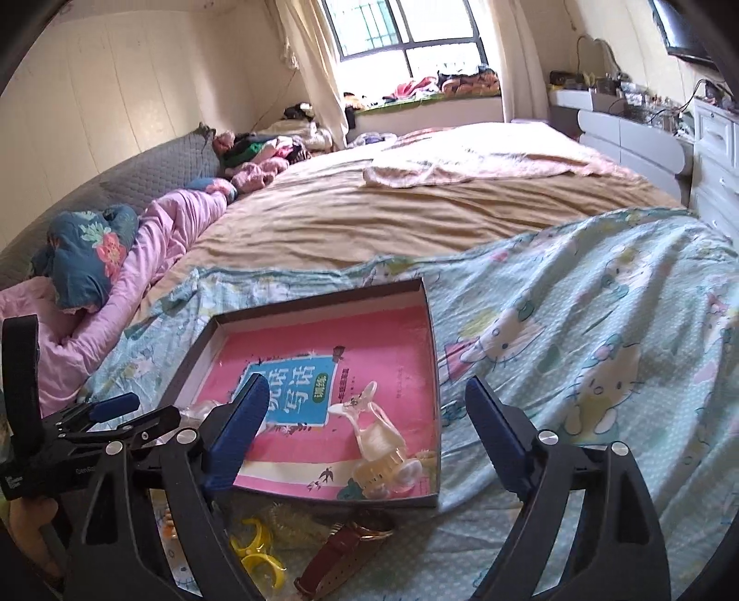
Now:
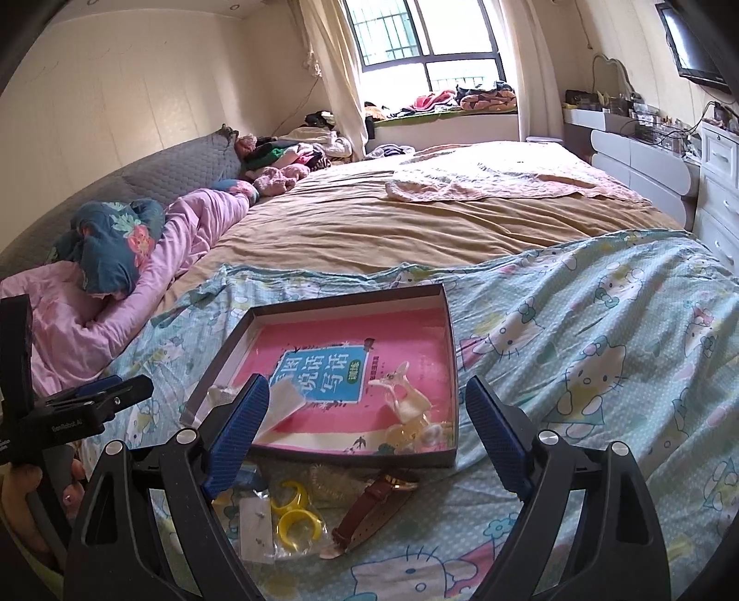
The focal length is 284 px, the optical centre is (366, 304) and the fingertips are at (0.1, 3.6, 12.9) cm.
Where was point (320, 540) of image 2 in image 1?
[282, 589]
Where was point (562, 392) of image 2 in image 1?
[570, 408]
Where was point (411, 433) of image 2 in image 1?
[381, 473]
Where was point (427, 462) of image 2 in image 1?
[403, 504]
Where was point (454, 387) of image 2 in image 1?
[437, 406]
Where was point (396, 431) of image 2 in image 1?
[365, 466]
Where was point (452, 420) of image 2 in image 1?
[435, 448]
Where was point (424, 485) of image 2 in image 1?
[402, 528]
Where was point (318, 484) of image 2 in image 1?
[280, 525]
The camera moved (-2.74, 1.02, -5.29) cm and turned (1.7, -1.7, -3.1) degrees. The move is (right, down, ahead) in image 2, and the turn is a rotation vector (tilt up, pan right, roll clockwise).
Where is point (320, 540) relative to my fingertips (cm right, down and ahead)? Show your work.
Match in image 1: (282, 589)
Lens distortion: too large to triangulate
Depth by eye ~ 15.7 cm
Right of the camera ~ -3.5 cm
Down from the camera ~ 17.8 cm
Offset = (right, down, depth) - fingertips = (-3.5, 17.8, 15.7) - (0.1, 3.6, 12.9) = (-3.6, 14.2, 2.8) cm
Between the fingers? no
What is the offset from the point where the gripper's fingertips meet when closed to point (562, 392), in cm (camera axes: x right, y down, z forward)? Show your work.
Match in image 1: (570, 408)
Lens distortion: too large to triangulate
Depth by eye ~ 21.2 cm
Right of the camera ~ 18.5 cm
Down from the camera ~ 8.3 cm
Offset = (right, down, depth) - fingertips = (18.5, 8.3, 21.2) - (0.1, 3.6, 12.9) = (18.4, 4.7, 8.3) cm
Between the fingers? no
